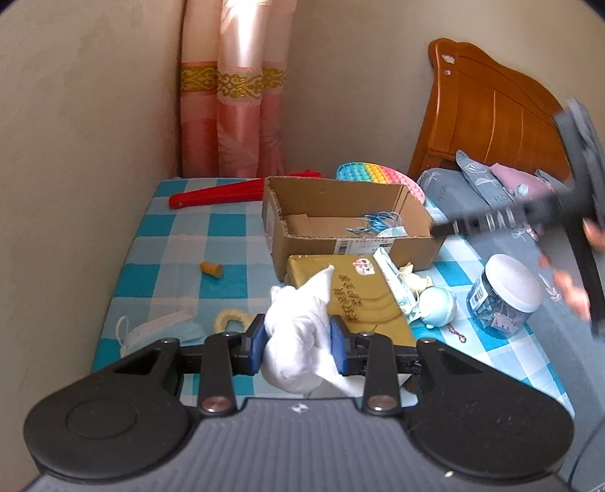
Query: Depth-wise, the red folded fan at pixel (216, 197) or the wooden headboard at pixel (488, 110): which comes first?
Result: The red folded fan
Query: I need to know which of the crumpled white cloth at pixel (303, 333) and the open cardboard box at pixel (340, 220) is farther from the camera.
Result: The open cardboard box
Query: So how far away from us is the small orange stopper at pixel (211, 270) in this picture?
Result: 312 millimeters
Query: Please determine whether the gold box at pixel (359, 299) is closer to the camera than the pale blue round toy at pixel (437, 307). Yes or no?
Result: Yes
Query: Is the spot at (413, 466) more remote from the camera than the spot at (463, 161)? Yes or no?
Result: No
Query: Where along the depth axis is the spot at (401, 97), counting from the camera?
Result: 1041 millimeters
Query: the spot at (402, 136) further than 470 millimeters from cam
Yes or no?
Result: Yes
Query: Distance of the spot at (95, 444) from the lens?
Result: 36 millimeters
